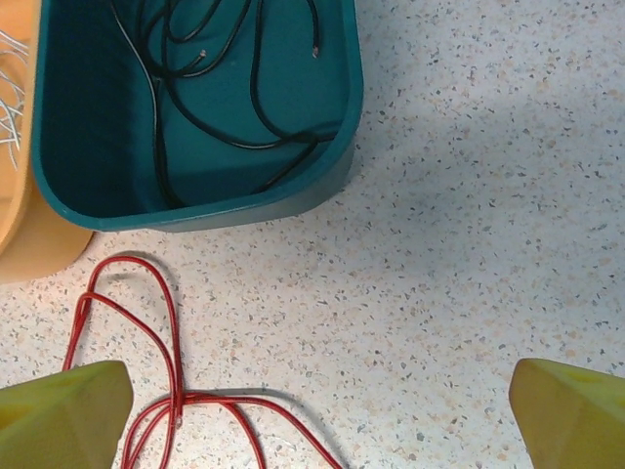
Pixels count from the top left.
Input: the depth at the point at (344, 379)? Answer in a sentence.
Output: I'd say 19.7 cm.
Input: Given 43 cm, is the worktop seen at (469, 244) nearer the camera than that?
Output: yes
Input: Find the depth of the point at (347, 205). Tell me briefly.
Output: Depth: 21.5 cm.
